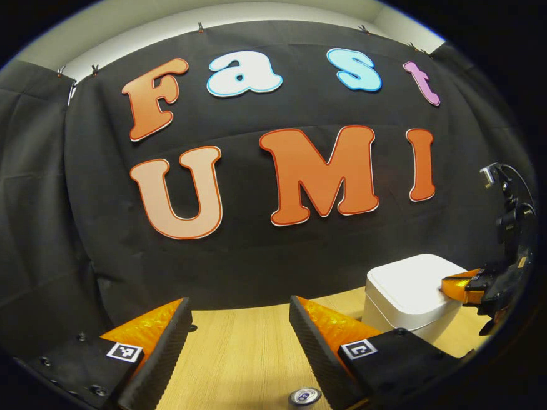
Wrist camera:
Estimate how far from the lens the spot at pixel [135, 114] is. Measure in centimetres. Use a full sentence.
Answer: The camera depth at the spot at pixel [135, 114] is 48.8 cm.
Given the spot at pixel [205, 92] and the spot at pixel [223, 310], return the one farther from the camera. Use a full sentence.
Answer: When the spot at pixel [205, 92] and the spot at pixel [223, 310] are compared by camera distance, the farther is the spot at pixel [223, 310].
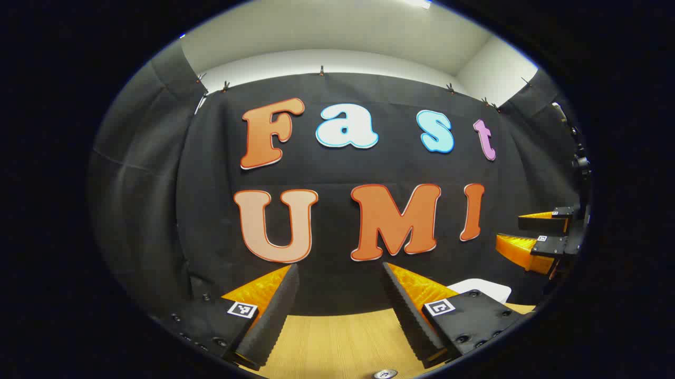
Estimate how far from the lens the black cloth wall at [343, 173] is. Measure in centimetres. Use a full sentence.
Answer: The camera depth at the black cloth wall at [343, 173] is 57.1 cm.
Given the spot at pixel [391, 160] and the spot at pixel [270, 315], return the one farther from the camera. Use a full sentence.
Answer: When the spot at pixel [391, 160] and the spot at pixel [270, 315] are compared by camera distance, the farther is the spot at pixel [391, 160].
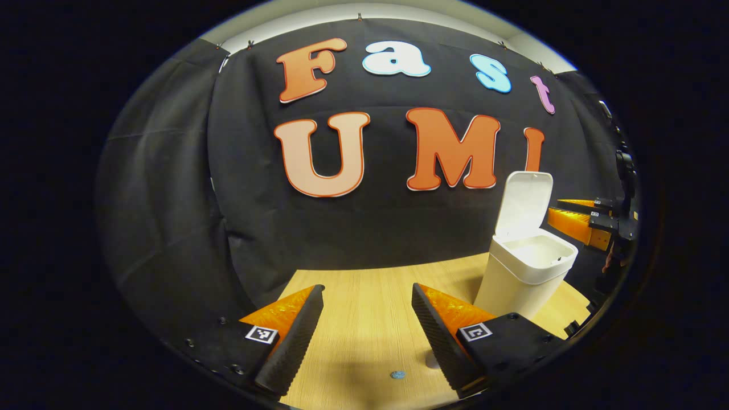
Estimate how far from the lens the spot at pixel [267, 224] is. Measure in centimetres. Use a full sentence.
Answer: The camera depth at the spot at pixel [267, 224] is 60.4 cm.
